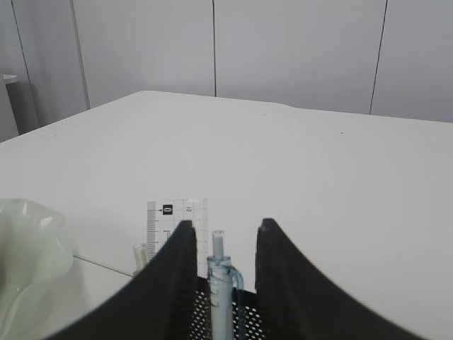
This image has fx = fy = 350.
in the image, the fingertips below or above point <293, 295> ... above
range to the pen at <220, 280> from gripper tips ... 1.7 cm
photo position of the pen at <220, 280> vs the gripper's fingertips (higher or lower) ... lower
